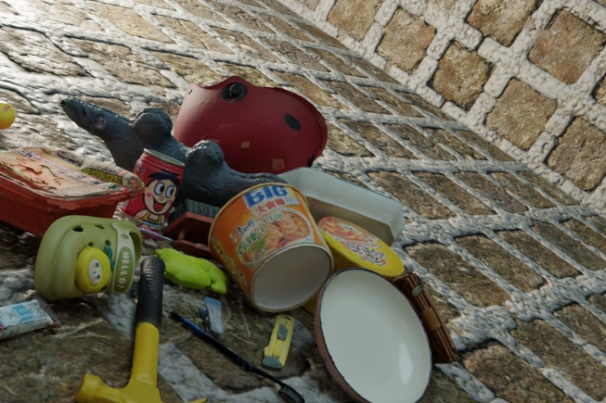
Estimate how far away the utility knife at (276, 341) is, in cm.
109.5
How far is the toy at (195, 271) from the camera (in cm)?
110.0
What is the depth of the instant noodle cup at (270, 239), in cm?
112.2
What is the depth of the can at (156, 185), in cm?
116.2
